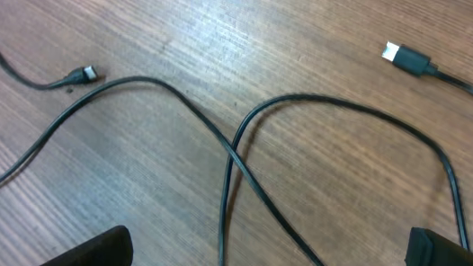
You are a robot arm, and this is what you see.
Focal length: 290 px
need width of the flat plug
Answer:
about 0.4 inches
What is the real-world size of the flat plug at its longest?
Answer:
about 1.1 inches
